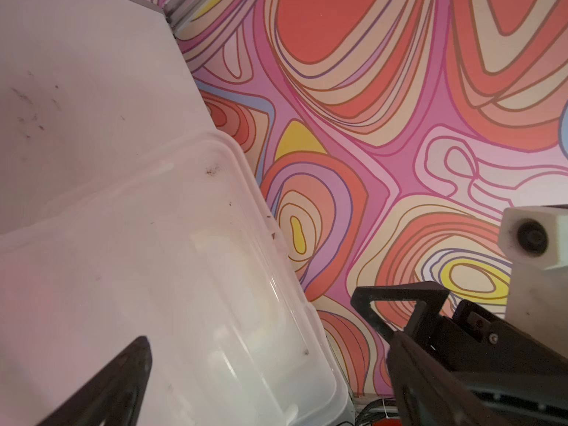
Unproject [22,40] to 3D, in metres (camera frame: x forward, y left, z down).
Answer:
(0.238, 0.274, -0.168)

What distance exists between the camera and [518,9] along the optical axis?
0.37m

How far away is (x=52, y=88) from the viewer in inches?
9.85

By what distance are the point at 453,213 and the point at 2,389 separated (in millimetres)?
620

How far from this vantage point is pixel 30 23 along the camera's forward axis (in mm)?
248

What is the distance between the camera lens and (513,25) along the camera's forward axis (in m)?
0.38

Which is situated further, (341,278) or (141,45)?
(341,278)

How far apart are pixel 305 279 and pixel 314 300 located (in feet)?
0.21

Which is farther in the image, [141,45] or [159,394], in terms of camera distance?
[141,45]

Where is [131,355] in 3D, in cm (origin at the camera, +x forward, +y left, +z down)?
(7.9, 5.1, 4.4)

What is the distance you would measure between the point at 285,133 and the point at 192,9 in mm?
304

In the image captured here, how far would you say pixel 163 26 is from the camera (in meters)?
0.45

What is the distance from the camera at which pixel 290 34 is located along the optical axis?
1.529ft

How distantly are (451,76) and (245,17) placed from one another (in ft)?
1.26

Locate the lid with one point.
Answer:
(180,280)

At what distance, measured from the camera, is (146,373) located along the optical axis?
0.293ft

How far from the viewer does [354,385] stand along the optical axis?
716 millimetres

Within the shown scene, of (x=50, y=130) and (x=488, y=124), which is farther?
(x=488, y=124)
